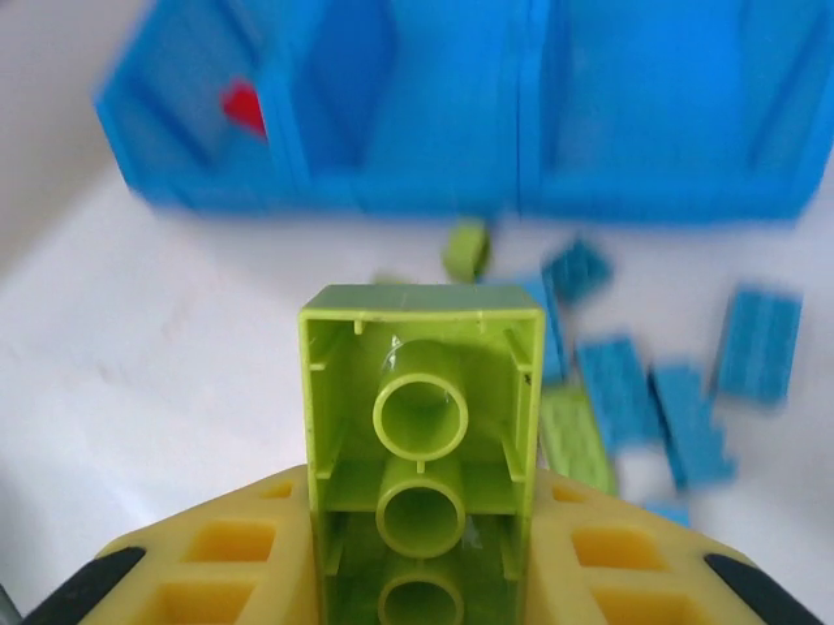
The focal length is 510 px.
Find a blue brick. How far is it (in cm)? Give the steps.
Position in the image: (609, 363)
Endpoints: (601, 340), (636, 445)
Apparent size = √((636 − 601)² + (445 − 340)²) = 111 px
True size ≈ 6.0 cm
Distance from the camera = focal length × true size / apparent size = 510 × 6.0 / 111 = 27.6 cm
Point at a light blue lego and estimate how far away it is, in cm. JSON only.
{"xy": [762, 318], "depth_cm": 27.7}
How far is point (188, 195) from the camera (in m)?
0.390
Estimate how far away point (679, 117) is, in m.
0.364
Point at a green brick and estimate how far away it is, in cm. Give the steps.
Position in the image: (424, 371)
Endpoints: (308, 455), (534, 455)
Apparent size = 534 − 308 = 226 px
True size ≈ 3.2 cm
Distance from the camera = focal length × true size / apparent size = 510 × 3.2 / 226 = 7.2 cm
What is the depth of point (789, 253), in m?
0.308
